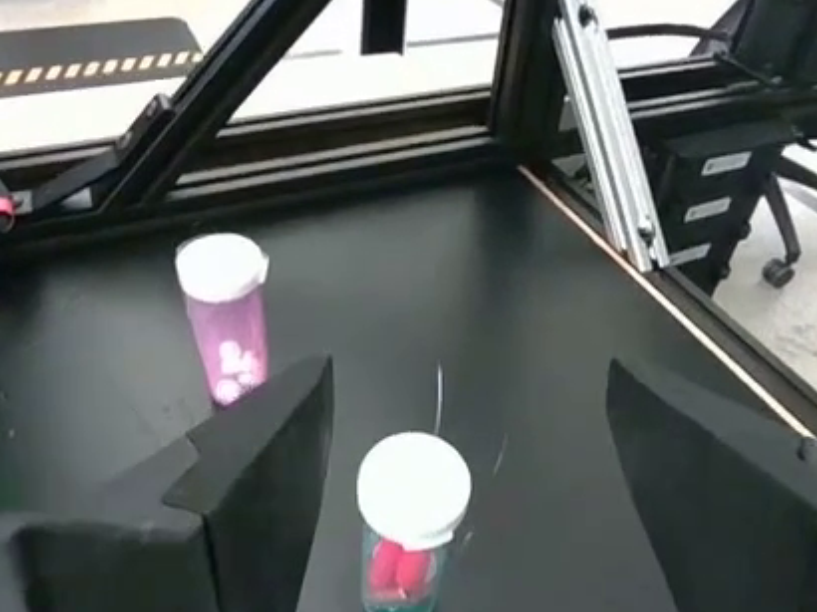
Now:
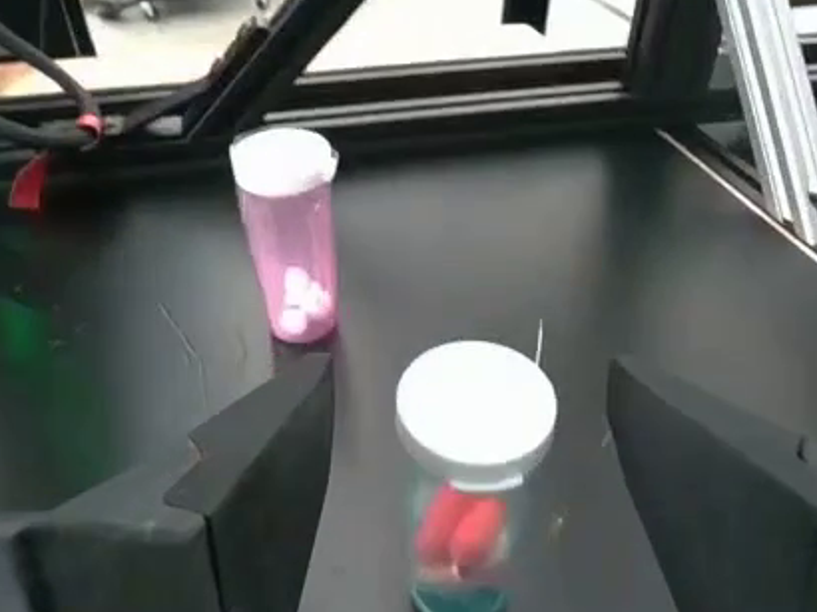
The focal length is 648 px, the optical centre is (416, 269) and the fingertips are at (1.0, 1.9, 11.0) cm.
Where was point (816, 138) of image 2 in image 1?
[640, 185]
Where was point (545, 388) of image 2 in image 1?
[459, 465]
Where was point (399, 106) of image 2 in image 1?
[292, 163]
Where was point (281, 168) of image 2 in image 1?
[221, 277]
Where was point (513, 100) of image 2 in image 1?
[391, 151]
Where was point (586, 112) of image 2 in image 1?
[456, 156]
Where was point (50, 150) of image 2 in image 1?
out of view
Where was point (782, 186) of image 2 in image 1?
[618, 223]
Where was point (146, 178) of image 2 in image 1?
[59, 248]
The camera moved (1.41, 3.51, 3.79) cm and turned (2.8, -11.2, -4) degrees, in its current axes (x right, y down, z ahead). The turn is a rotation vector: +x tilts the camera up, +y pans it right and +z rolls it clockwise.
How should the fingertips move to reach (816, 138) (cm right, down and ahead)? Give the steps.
In image 1: (640, 185)
Lens distortion: small
Corrected for the turn = (640, 185) rotated by (-2.8, 11.2, 4) degrees = (797, 233)
Shift in y = 233 - 138 = 95 px
Pixels from centre = 233 - 269 = -36 px
Depth = (focal length * move down - pixels from centre * move ahead) / shift = (648 * 3.51 - (-36) * 3.79) / 95 = (2274.48 - (-136.44)) / 95 = 2410.92 / 95 = 25.4 cm
Right of the camera ≈ 15.9 cm
Down from the camera ≈ -5.2 cm
Offset = (right, down, depth) - fingertips = (15.9, -5.2, 25.4) - (1.0, 1.9, 11.0) = (14.9, -7.1, 14.4) cm
Between the fingers? no
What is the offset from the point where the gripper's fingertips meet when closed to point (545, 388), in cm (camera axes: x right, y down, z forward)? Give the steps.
In image 1: (459, 465)
Lens distortion: small
Corrected for the turn = (459, 465) rotated by (-2.8, 11.2, 4) degrees = (575, 514)
Shift in y = 514 - 388 = 126 px
Pixels from centre = 514 - 269 = 245 px
Depth = (focal length * move down - pixels from centre * move ahead) / shift = (648 * 3.51 - 245 * 3.79) / 126 = (2274.48 - 928.55) / 126 = 1345.93 / 126 = 10.7 cm
Right of the camera = (x - centre x) * depth / focal length = (545 - 416) * 10.7 / 648 = 2.1 cm
Down from the camera = (y - centre y) * depth / focal length = (388 - 269) * 10.7 / 648 = 2.0 cm
Offset = (right, down, depth) - fingertips = (2.1, 2.0, 10.7) - (1.0, 1.9, 11.0) = (1.1, 0.1, -0.3) cm
Between the fingers? yes
